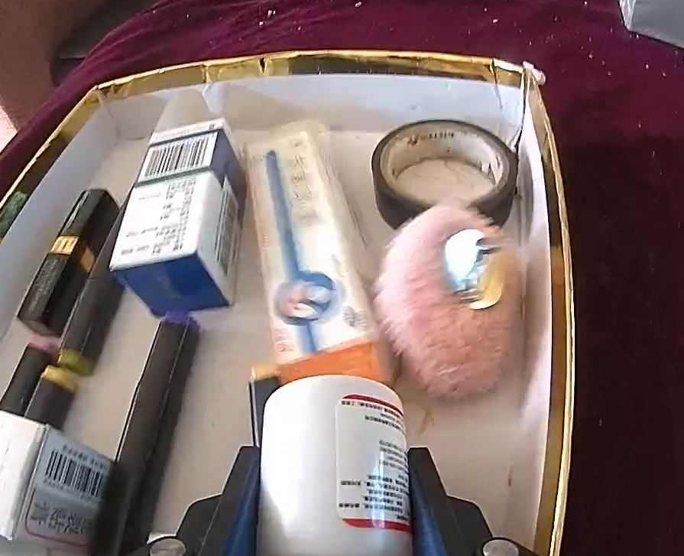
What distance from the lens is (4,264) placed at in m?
0.180

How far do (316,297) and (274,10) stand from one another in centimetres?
29.5

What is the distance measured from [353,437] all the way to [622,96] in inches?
9.97

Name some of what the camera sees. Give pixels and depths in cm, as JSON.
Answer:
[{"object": "tray", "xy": [554, 302], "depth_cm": 11.8}, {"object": "white bottle", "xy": [332, 478], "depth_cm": 9.0}]

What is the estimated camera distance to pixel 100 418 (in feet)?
0.495

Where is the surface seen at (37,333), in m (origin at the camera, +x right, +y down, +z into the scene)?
(-0.130, 0.019, 0.171)

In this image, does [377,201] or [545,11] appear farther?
[545,11]

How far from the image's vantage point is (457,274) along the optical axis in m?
0.132

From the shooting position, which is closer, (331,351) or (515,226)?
(331,351)

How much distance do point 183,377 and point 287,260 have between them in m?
0.054

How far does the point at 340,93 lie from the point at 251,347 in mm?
125

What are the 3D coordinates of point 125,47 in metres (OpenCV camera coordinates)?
(-0.177, -0.201, 0.333)

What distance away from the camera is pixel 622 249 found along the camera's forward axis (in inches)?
6.58

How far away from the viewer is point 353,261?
0.506 ft

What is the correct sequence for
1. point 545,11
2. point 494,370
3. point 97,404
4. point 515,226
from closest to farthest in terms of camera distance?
point 494,370
point 97,404
point 515,226
point 545,11

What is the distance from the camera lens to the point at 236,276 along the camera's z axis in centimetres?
17.6

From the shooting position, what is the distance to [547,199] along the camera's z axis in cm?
14.0

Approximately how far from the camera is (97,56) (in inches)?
13.19
